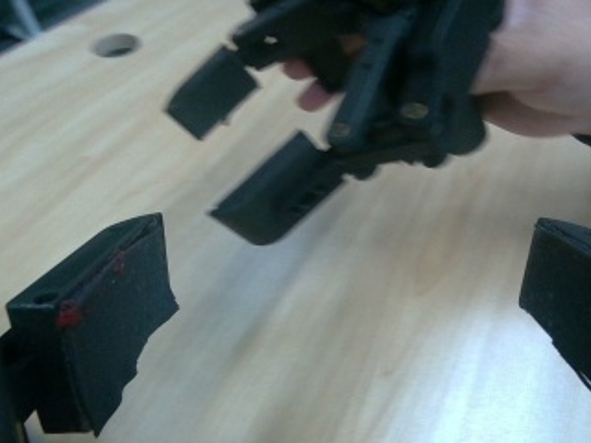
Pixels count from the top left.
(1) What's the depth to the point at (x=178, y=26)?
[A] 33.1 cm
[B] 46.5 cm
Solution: [B]
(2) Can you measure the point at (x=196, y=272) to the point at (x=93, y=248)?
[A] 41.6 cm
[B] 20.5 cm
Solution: [B]
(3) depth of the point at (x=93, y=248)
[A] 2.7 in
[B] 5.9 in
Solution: [A]
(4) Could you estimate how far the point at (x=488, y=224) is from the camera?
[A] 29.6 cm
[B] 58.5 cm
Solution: [A]
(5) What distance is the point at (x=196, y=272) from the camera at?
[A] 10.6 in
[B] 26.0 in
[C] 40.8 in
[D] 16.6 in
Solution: [A]
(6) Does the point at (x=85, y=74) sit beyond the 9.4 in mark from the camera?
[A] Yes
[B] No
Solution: [A]
